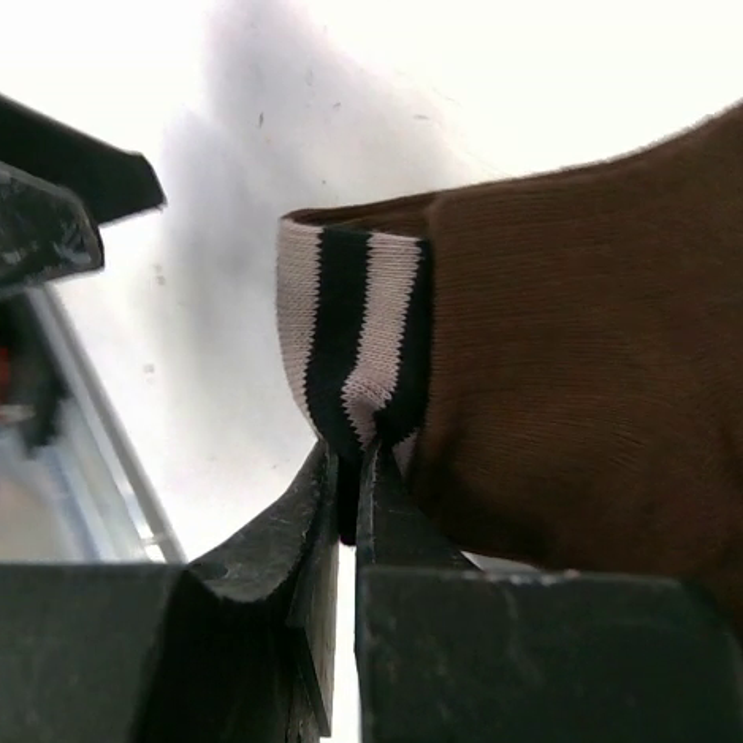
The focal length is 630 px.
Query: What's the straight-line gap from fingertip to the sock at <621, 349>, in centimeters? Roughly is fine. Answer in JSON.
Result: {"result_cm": 7}
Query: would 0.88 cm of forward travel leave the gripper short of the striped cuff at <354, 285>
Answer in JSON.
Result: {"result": true}
